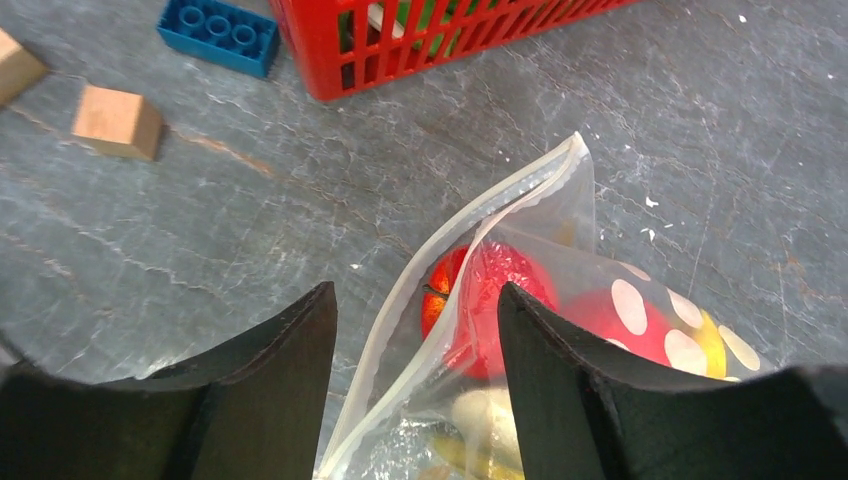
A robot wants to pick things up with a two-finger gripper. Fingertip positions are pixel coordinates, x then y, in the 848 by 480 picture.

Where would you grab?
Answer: [[99, 170], [131, 90]]

